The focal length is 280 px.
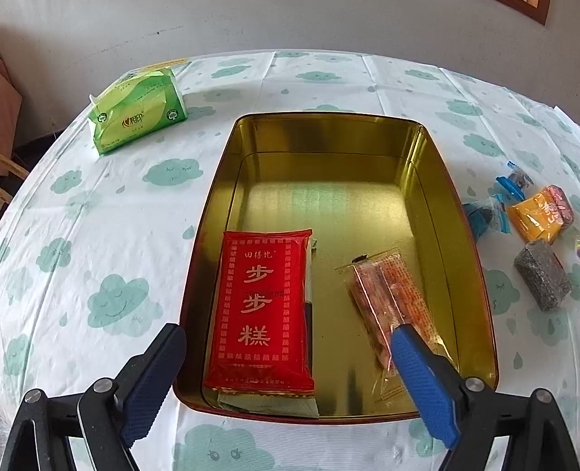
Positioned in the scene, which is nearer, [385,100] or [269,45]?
[385,100]

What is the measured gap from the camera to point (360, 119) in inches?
9.35

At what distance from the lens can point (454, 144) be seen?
0.956ft

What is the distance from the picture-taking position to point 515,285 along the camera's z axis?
186 millimetres

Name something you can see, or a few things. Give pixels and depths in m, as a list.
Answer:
- red packet (263, 305): 0.160 m
- green tissue pack (138, 110): 0.296 m
- gold tin (467, 250): 0.160 m

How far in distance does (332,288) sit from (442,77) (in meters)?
0.48

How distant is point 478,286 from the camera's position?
14.2 centimetres

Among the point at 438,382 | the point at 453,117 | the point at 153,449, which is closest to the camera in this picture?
the point at 438,382

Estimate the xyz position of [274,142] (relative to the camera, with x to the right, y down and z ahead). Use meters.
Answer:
(-0.015, -0.091, 0.263)

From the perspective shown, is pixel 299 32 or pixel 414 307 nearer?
pixel 414 307

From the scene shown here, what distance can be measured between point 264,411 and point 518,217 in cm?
28.9

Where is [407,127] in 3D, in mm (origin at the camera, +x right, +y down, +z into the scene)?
(111, -103, 235)

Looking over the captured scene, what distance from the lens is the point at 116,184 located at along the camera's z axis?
277 millimetres

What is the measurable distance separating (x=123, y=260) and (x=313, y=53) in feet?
1.61

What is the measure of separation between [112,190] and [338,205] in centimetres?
24.8

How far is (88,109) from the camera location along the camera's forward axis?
43.0 centimetres

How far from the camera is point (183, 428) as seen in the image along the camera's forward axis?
14.2cm

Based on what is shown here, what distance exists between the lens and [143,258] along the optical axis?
0.22m
